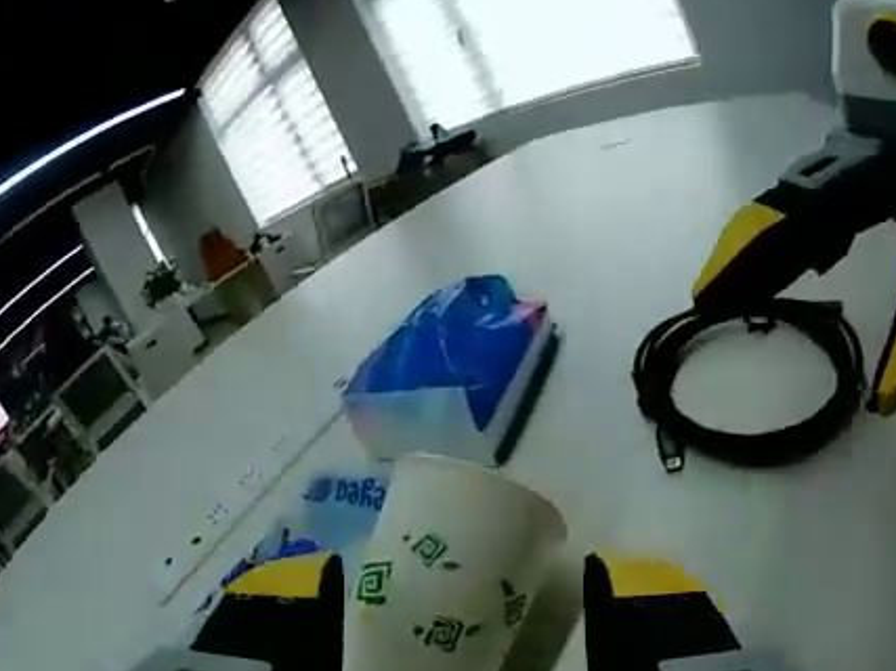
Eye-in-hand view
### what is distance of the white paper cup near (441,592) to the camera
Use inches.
4.6 inches

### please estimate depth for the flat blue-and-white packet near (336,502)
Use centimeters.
22.6 centimeters

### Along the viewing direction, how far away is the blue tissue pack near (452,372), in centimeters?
24.5 centimeters

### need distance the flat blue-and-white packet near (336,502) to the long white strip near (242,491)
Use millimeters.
149 millimeters

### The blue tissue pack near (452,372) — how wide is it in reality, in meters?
0.094 meters

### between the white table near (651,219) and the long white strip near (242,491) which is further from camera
the white table

